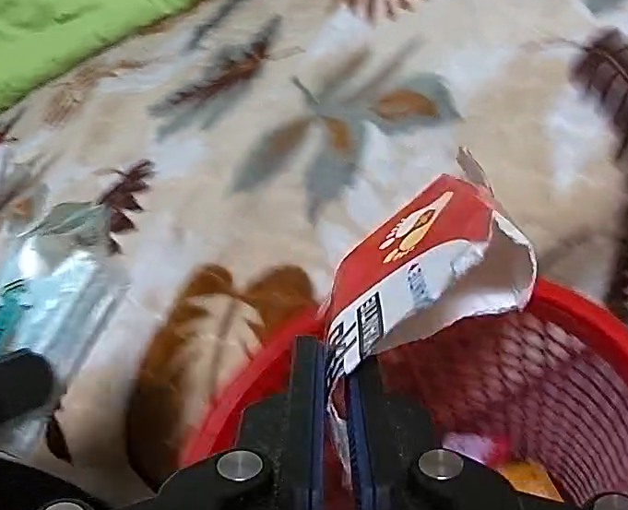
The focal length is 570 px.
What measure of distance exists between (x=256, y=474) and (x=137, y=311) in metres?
0.269

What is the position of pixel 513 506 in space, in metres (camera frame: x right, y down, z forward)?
(0.029, 0.038, 0.074)

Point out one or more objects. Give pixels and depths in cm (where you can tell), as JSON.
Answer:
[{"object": "soft leaf-print blanket", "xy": [423, 85], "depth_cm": 36.1}, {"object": "red mesh bin", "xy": [589, 398]}]

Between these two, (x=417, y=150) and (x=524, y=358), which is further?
(x=417, y=150)

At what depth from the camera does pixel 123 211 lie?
400mm

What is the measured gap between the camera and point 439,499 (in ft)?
0.254

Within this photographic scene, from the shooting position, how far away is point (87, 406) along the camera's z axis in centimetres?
30.8

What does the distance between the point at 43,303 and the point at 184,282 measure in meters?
0.160

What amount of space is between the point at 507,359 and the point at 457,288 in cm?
17.5

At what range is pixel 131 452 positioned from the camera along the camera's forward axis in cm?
29.4

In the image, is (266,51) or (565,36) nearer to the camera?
(565,36)

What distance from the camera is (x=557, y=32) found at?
1.109 feet

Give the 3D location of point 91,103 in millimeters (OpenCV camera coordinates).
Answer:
(-225, -148, 523)

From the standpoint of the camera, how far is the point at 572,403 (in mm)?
239

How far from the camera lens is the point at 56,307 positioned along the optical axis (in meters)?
0.168

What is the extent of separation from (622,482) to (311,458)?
0.623 ft

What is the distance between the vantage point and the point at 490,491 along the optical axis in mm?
78

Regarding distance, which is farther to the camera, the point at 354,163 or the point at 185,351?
the point at 354,163
